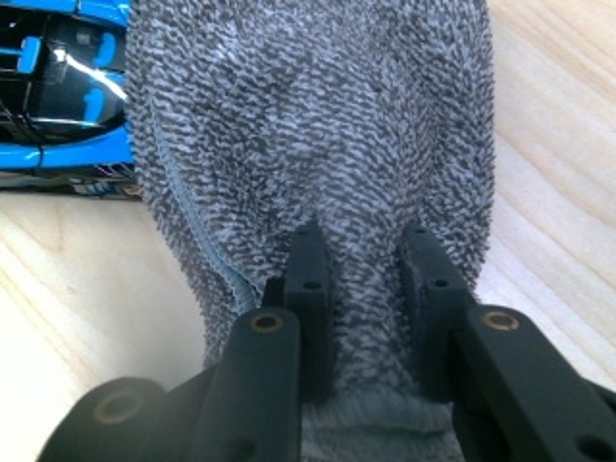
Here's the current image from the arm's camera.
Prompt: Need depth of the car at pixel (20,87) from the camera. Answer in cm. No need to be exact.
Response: The depth is 12 centimetres.

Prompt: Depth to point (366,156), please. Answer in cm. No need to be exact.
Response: Estimated at 9 centimetres.

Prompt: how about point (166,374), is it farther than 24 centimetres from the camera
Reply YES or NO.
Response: NO

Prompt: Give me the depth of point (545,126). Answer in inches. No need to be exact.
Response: Around 5 inches.

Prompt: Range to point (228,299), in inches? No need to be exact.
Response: 4 inches.

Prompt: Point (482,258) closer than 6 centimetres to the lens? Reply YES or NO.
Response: NO

